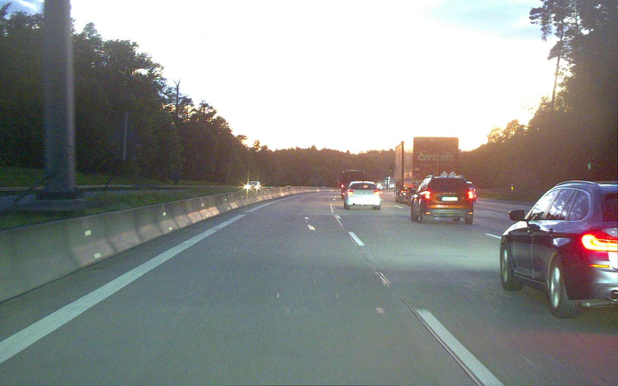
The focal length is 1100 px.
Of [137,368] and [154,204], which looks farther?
[154,204]

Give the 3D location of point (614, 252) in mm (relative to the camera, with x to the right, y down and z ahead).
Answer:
(2772, 571, 9925)

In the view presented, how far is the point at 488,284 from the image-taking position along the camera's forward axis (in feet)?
49.3

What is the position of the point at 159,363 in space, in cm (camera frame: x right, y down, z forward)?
(-114, 135, 857)

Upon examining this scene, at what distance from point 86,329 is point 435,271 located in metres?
7.73

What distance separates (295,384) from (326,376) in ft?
1.37

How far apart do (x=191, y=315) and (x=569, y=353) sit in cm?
397

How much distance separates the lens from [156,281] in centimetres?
1503

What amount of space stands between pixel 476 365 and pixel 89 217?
11.3 m

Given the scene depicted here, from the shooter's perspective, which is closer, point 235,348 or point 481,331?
point 235,348

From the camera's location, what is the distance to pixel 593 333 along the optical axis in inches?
409

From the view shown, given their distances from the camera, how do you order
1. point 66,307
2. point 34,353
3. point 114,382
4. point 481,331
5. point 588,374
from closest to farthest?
point 114,382, point 588,374, point 34,353, point 481,331, point 66,307

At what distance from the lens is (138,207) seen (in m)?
23.9

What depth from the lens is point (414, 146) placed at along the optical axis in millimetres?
69204

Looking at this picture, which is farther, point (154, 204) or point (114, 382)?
point (154, 204)

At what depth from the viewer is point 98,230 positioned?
63.2 ft

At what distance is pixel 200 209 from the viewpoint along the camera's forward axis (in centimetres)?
3581

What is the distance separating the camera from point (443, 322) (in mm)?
11061

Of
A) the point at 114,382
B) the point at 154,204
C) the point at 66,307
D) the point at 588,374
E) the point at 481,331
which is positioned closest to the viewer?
the point at 114,382

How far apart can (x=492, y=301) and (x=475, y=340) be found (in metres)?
3.25

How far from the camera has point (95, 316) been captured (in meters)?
11.3

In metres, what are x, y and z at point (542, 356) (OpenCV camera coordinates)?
(1.94, 1.36, 9.06)

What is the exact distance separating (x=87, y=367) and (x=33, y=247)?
682 centimetres
